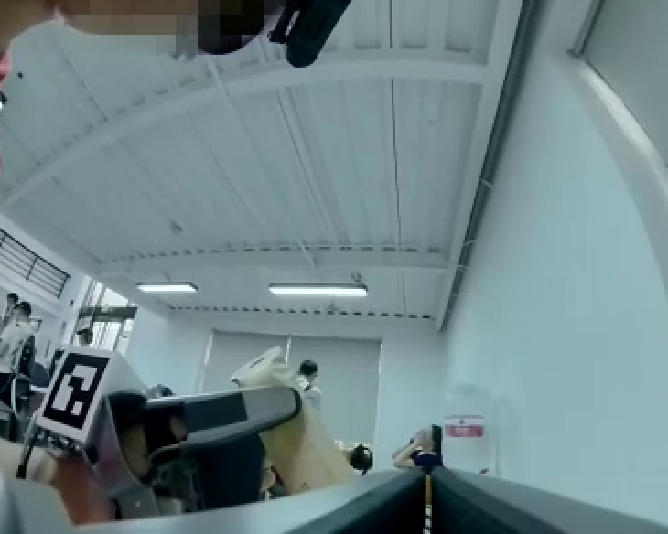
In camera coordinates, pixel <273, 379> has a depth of 0.19 m.
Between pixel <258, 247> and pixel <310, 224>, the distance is 0.85 m.
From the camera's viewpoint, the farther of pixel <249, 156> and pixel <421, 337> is pixel <421, 337>.
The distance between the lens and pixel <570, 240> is 0.64 m.
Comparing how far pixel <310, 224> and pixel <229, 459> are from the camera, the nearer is pixel <229, 459>.
